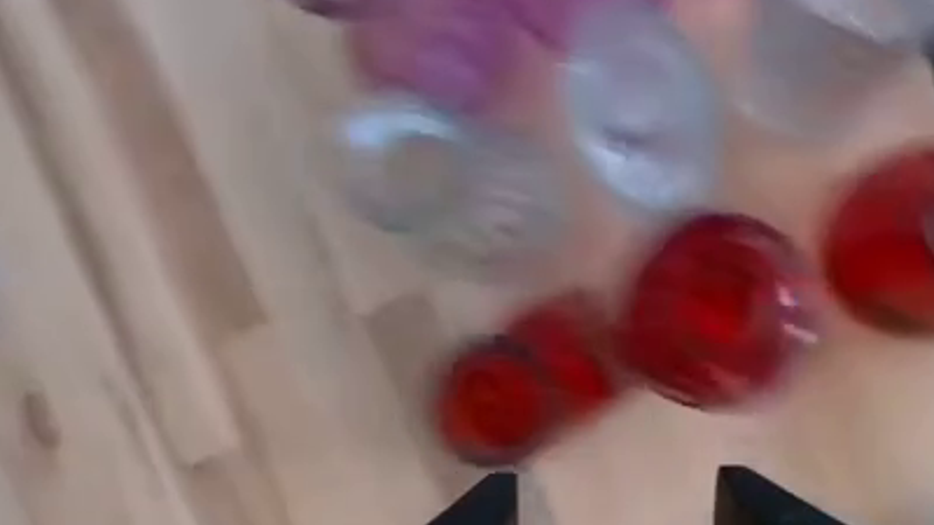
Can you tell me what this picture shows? A blurry view from above of several red, clear and purple glass-like objects, with two dark gripper tips at the bottom edge.
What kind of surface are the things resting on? They are on a light wooden surface with visible strips of varying tone.
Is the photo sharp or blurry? It is quite blurry, as if the camera was moving.
